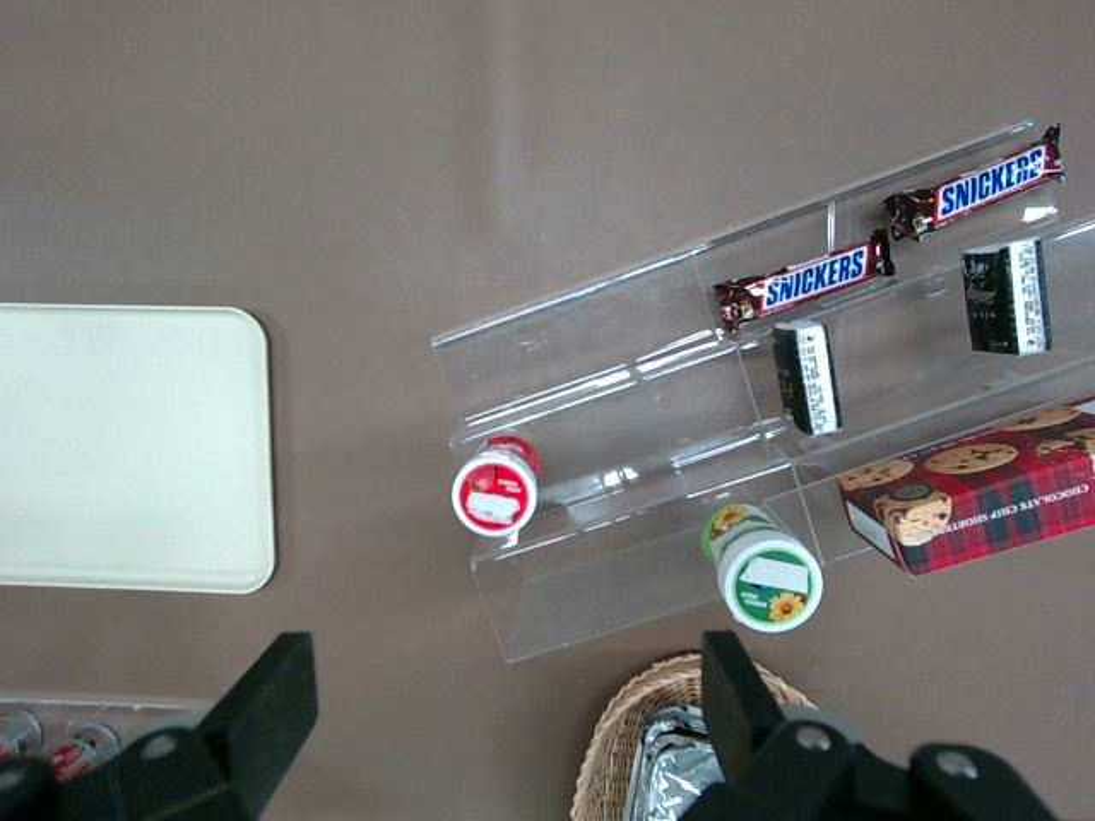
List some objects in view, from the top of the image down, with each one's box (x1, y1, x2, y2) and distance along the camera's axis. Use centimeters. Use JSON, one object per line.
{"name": "clear plastic organizer", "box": [433, 123, 1095, 660], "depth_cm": 56.4}
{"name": "chocolate bar", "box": [713, 229, 895, 332], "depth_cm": 48.3}
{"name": "chocolate bar", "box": [772, 320, 842, 436], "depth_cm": 42.7}
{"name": "wicker basket", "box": [571, 653, 814, 821], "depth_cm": 57.4}

